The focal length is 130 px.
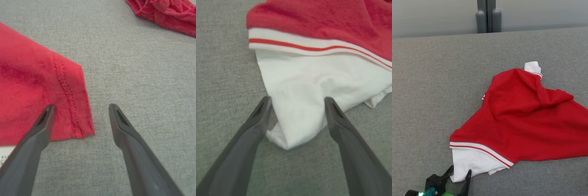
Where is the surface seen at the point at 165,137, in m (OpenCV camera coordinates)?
(0.058, 0.034, 0.127)

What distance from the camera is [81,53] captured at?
0.157m

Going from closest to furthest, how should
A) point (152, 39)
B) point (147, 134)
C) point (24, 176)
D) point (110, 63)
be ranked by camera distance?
point (24, 176) → point (147, 134) → point (110, 63) → point (152, 39)

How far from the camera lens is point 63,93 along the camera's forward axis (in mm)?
104

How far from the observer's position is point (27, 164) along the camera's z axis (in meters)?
0.060

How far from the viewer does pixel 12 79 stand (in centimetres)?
10.2

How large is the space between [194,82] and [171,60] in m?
0.037

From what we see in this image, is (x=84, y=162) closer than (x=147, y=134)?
Yes

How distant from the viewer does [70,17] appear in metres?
0.197

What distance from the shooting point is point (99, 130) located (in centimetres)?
11.6

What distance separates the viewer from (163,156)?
11.9 cm

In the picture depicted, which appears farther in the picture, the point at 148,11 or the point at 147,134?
the point at 148,11

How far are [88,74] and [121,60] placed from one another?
1.85 inches

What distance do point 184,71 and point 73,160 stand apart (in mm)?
163

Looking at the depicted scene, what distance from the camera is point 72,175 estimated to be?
9.7 cm

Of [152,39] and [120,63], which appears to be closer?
[120,63]

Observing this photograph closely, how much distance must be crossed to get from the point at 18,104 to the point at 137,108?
10.6 centimetres

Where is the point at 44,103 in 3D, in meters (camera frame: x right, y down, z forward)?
(-0.043, 0.005, 0.105)

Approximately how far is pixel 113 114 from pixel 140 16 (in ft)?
0.674

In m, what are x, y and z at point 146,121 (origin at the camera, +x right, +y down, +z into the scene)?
(0.043, 0.021, 0.130)

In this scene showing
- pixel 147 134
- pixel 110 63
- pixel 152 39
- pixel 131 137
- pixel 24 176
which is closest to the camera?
pixel 24 176

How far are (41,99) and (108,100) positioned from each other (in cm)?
6.1

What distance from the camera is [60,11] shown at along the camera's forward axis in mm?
203
